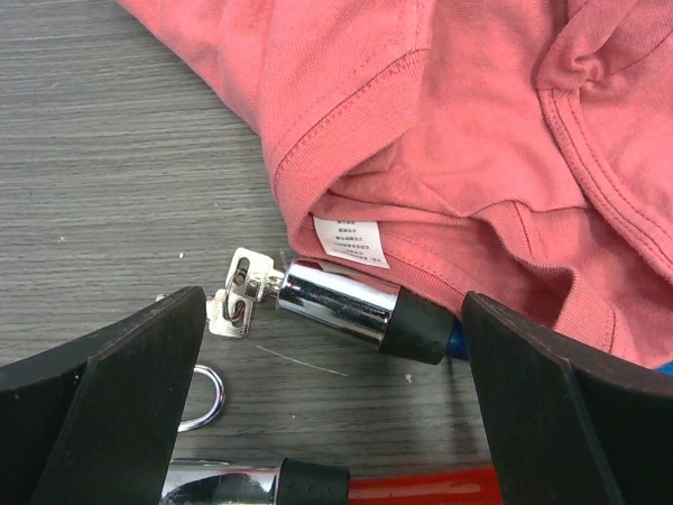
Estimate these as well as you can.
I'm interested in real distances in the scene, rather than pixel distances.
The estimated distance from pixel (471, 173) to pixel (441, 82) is 4.3 cm.
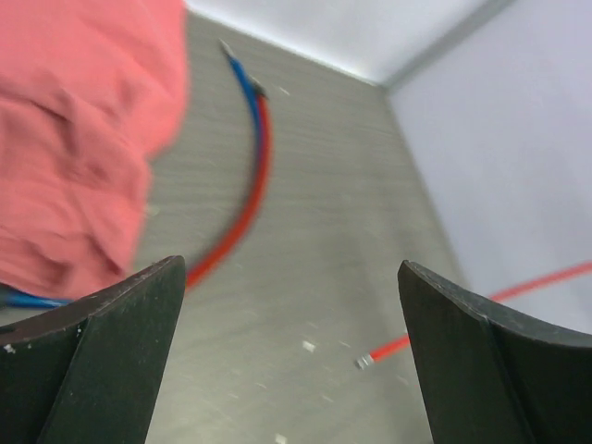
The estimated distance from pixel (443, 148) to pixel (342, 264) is 51.4 cm.
